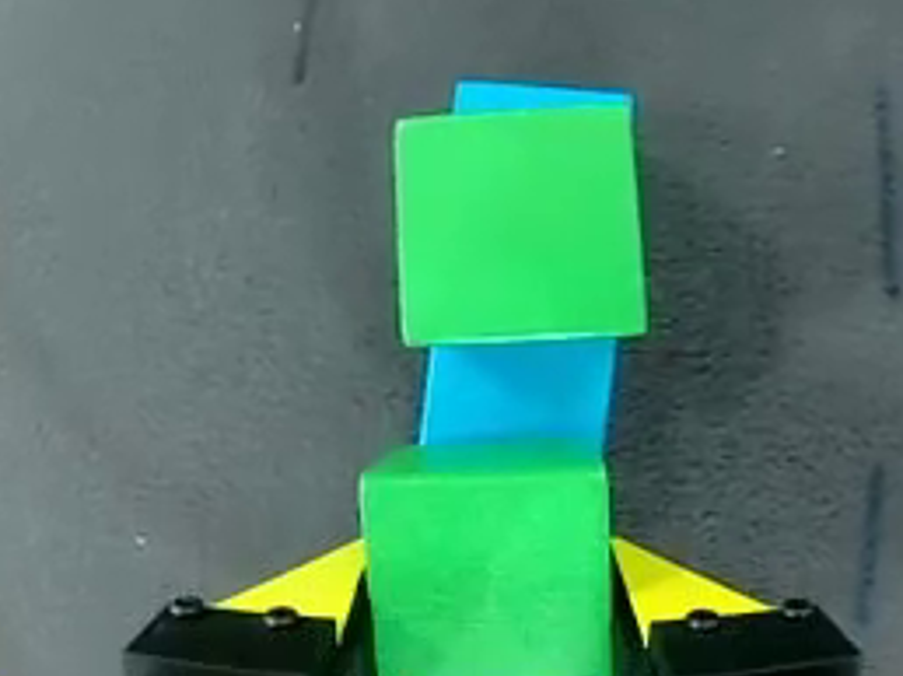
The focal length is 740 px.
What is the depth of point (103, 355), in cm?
15.5
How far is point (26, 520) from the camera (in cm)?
15.3
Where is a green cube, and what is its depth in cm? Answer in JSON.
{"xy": [516, 201], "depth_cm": 9.2}
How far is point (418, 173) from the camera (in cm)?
9.3
